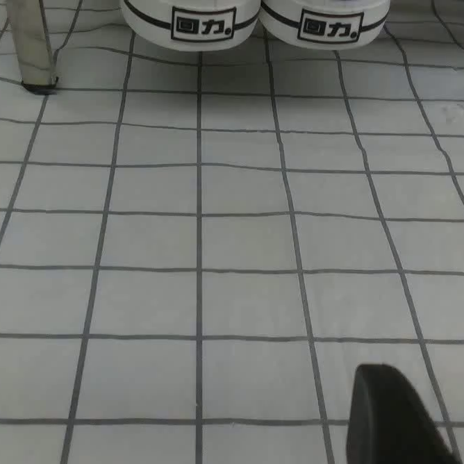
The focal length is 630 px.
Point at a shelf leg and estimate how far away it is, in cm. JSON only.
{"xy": [30, 42], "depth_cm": 37.6}
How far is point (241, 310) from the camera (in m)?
0.276
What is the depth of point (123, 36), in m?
0.450
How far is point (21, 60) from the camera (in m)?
0.383
